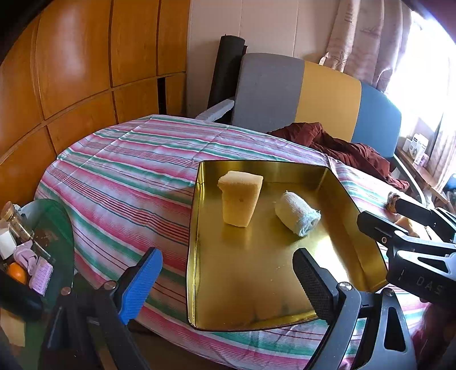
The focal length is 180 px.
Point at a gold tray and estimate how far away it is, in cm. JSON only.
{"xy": [242, 284], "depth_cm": 20.7}
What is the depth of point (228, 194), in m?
0.243
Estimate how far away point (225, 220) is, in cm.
27.0
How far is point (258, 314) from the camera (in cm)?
17.7
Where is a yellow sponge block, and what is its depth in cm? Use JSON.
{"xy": [239, 188], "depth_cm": 23.5}
